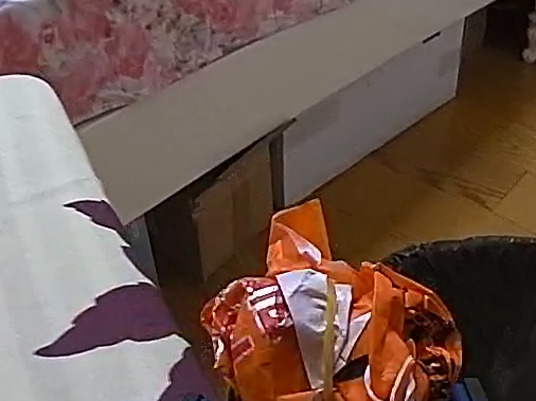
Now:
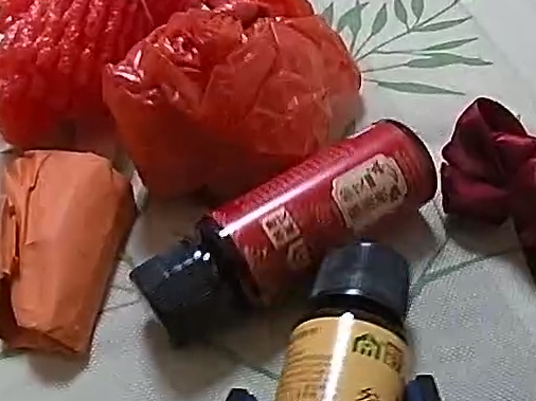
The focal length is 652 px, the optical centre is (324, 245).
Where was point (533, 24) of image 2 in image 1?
out of view
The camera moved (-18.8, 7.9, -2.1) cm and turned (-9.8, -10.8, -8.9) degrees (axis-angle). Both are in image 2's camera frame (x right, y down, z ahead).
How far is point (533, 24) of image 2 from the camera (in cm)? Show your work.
In image 1: out of view, so can't triangulate
Depth by eye ≈ 22.0 cm
